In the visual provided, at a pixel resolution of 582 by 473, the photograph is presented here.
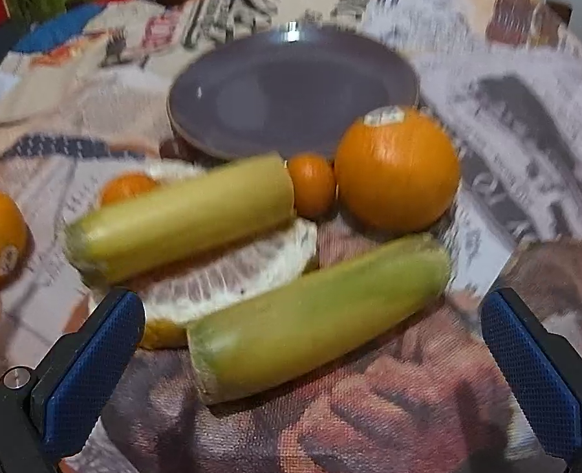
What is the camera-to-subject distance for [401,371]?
0.507 ft

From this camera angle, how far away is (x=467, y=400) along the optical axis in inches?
5.56

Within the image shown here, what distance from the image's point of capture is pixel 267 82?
31.1 cm

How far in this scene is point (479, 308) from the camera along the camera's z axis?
173 mm

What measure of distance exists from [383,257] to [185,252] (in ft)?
0.281

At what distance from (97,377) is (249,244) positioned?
0.116m

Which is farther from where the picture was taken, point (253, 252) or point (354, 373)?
point (253, 252)

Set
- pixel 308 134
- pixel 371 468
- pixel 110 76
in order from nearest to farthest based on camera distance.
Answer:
pixel 371 468 → pixel 308 134 → pixel 110 76

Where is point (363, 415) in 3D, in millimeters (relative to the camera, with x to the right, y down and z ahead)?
(27, 70, 142)

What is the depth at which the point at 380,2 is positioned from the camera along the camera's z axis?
1.529 feet

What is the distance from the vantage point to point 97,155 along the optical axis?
266 millimetres

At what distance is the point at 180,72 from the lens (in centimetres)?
31.1

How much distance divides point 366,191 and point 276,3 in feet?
1.340

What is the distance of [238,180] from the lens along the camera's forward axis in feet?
0.598

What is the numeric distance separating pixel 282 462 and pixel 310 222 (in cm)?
12.8

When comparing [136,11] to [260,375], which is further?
[136,11]

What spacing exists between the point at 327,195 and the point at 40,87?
397mm

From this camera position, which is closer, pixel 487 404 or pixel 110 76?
pixel 487 404

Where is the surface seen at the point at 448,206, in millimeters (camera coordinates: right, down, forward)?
(82, -14, 199)

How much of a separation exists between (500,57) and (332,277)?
330mm

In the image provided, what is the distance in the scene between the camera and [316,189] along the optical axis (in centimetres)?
20.9

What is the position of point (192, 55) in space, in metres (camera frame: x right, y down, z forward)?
(-0.099, -0.174, 0.355)

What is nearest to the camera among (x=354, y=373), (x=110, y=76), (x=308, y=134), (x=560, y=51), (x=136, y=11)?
(x=354, y=373)
